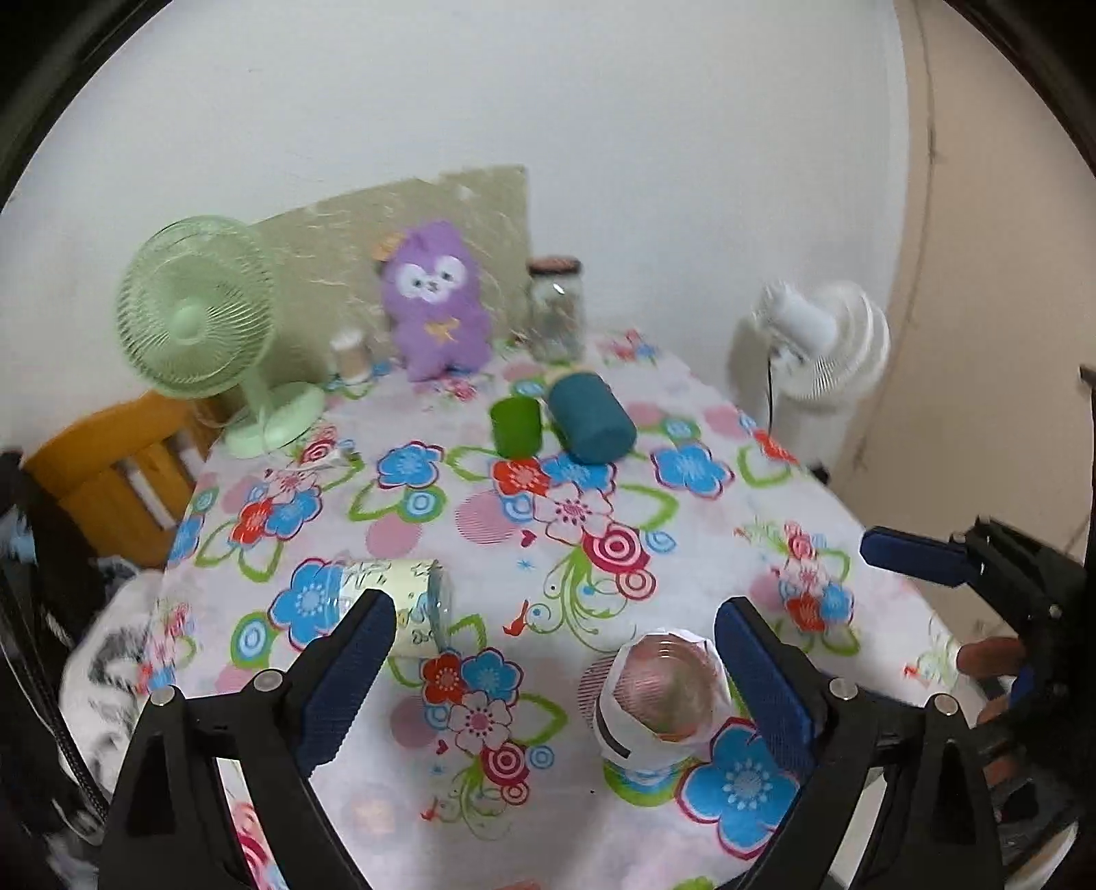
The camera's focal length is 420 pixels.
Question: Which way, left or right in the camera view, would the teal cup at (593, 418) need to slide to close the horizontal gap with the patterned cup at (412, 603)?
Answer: left

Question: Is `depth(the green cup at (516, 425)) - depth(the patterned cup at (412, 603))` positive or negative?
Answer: positive

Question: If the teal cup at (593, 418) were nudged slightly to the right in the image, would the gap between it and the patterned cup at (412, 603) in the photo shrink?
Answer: no

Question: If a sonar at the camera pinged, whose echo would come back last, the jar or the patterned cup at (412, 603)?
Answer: the jar

